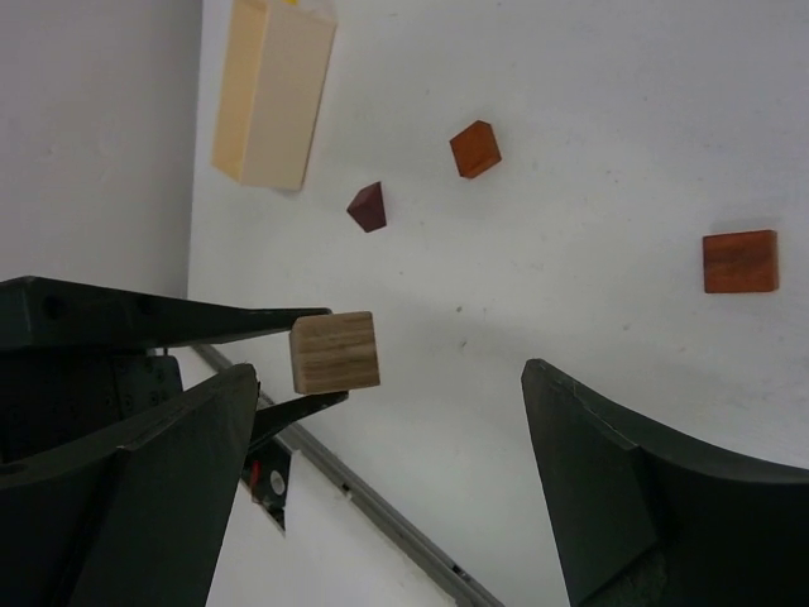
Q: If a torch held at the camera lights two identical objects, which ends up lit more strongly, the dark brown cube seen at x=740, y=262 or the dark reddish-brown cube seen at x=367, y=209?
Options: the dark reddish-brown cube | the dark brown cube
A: the dark brown cube
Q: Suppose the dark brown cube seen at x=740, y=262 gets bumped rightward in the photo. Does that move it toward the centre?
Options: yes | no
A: no
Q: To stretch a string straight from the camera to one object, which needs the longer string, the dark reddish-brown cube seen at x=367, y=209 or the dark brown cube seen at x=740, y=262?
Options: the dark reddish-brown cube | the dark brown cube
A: the dark reddish-brown cube
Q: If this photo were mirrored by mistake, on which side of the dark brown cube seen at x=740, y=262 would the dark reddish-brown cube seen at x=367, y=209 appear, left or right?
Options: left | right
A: right
